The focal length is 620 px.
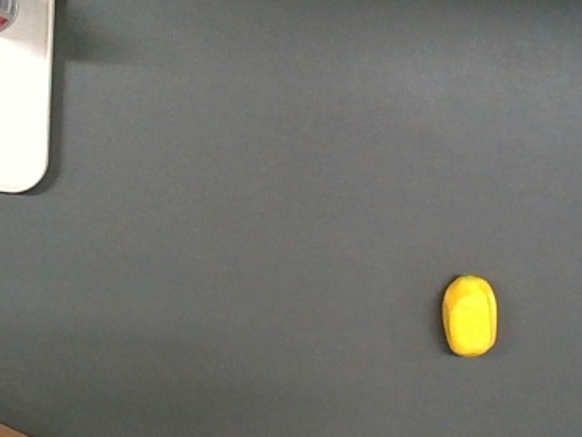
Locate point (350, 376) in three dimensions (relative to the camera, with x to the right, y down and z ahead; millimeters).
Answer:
(62, 163, 634)

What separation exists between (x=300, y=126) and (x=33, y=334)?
347mm

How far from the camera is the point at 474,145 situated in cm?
60.0

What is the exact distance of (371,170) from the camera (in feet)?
2.007

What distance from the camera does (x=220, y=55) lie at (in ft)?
2.015

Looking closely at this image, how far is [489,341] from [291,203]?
0.235m

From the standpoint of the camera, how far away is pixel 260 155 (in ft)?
2.034

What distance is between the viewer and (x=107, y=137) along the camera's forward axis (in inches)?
24.89

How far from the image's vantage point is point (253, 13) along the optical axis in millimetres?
607

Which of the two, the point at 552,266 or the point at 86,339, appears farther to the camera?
the point at 86,339

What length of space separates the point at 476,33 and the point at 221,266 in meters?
0.340

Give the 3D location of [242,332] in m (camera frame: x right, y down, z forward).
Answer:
(-0.048, 0.117, 0.640)

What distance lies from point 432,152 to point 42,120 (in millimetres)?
383

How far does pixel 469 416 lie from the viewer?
0.627 m

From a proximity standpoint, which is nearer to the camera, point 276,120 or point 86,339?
point 276,120

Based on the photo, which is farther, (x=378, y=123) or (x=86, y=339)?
(x=86, y=339)

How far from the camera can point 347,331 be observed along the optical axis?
2.066 feet

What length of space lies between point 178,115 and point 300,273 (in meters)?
0.196

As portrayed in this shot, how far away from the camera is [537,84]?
589 mm

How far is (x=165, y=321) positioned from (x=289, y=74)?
0.910 feet

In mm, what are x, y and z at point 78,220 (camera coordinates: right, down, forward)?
(-211, 2, 643)
